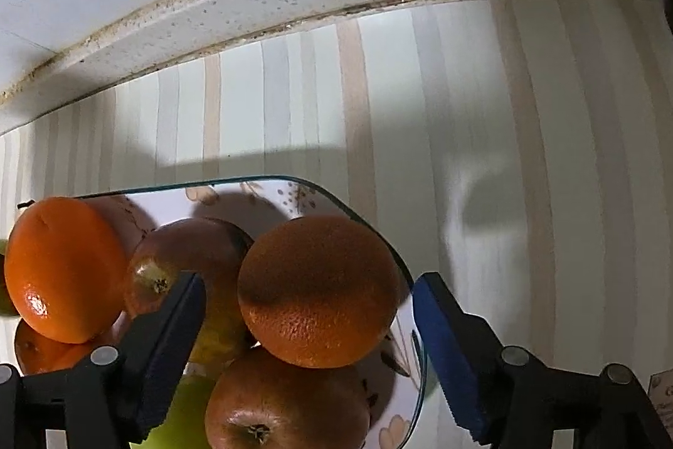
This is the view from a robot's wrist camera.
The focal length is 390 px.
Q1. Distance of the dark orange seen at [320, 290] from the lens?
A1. The distance between the lens and the dark orange seen at [320, 290] is 0.109 m.

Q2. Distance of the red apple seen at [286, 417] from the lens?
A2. The distance between the lens and the red apple seen at [286, 417] is 0.109 m.

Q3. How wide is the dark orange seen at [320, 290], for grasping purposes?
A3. The true width of the dark orange seen at [320, 290] is 0.051 m.

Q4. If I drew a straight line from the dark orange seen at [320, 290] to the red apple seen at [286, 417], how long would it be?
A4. Going straight from the dark orange seen at [320, 290] to the red apple seen at [286, 417] covers 0.047 m.

